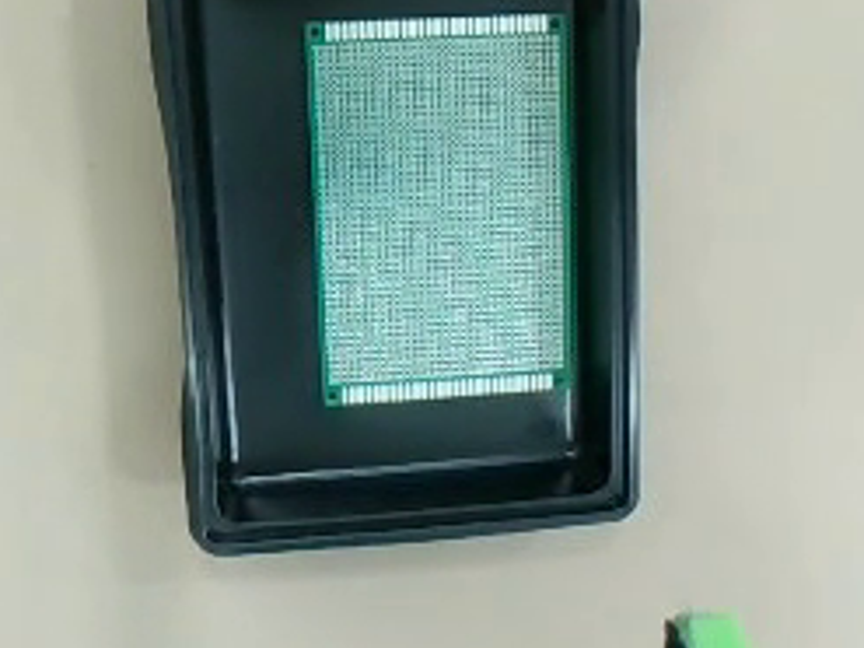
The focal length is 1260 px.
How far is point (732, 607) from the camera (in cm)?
42.6
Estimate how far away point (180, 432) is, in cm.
39.8
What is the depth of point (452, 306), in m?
0.39
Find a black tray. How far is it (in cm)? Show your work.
Pixel: (292, 467)
Edge pixels: (181, 233), (634, 203)
Span in the image = √((634 - 181)² + (233 - 203)²) = 454 px
True span ≈ 13.1 cm
Depth = focal length × true span / span in the image = 1260 × 13.1 / 454 = 36.4 cm
